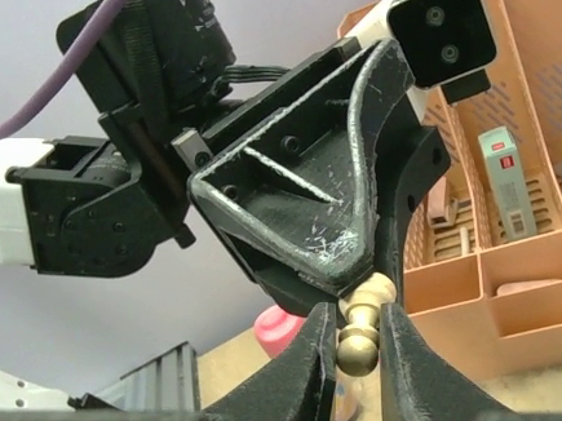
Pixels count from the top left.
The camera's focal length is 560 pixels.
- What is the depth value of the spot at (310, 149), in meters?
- about 0.216m
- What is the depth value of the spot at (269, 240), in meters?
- about 0.175m
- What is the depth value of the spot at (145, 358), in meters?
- about 0.755m
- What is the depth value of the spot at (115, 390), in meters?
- about 0.743m
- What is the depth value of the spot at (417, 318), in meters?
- about 0.440m
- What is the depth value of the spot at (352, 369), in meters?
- about 0.135m
